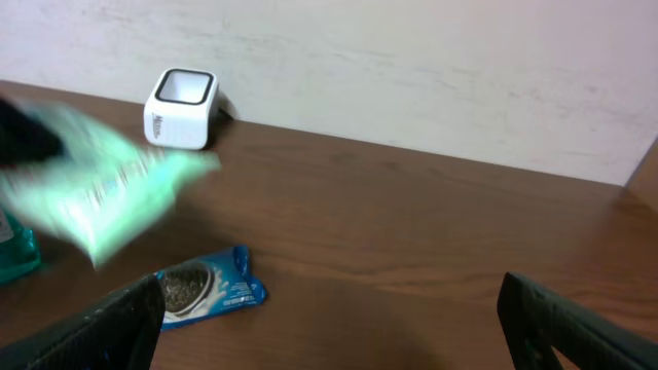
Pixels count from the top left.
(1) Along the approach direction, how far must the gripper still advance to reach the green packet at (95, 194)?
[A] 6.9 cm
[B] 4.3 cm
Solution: [A] 6.9 cm
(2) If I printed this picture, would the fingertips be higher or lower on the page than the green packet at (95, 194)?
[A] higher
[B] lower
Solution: [B] lower
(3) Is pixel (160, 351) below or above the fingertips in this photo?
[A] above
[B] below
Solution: [B] below
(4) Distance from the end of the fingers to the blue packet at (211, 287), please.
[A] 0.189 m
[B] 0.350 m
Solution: [A] 0.189 m
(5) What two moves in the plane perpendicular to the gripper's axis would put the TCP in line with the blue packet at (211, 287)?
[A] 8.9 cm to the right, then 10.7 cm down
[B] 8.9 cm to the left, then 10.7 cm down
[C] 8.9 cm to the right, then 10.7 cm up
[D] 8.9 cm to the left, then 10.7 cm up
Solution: [B] 8.9 cm to the left, then 10.7 cm down
